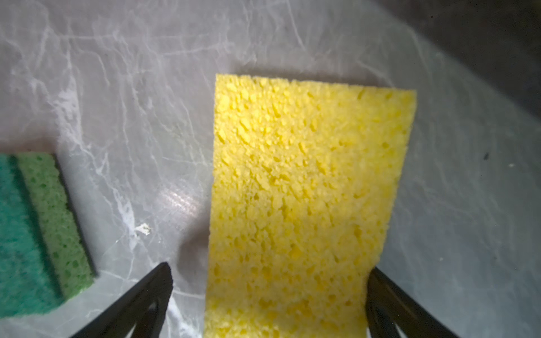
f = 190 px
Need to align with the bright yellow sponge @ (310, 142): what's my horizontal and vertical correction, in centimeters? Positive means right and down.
(+1.8, -6.1)

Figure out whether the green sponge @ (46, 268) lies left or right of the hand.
left

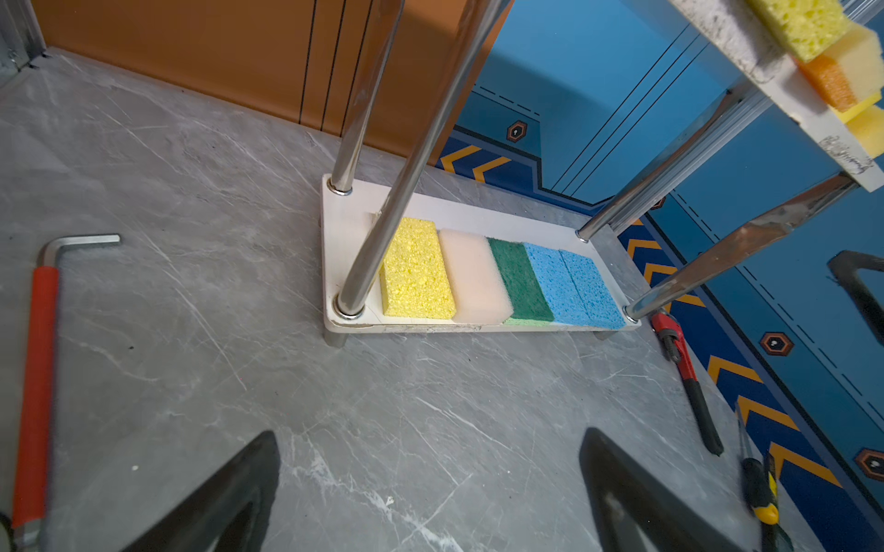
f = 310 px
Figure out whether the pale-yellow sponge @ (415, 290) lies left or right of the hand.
left

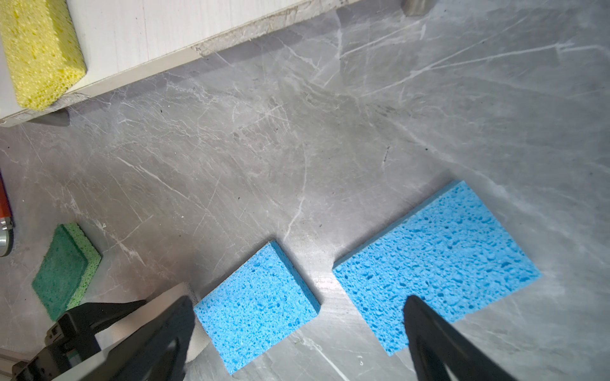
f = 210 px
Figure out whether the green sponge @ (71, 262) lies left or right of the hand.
left

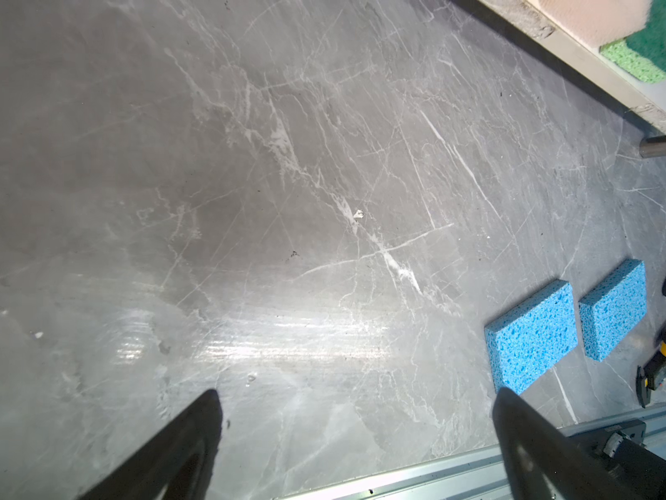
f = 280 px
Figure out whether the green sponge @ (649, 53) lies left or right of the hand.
right

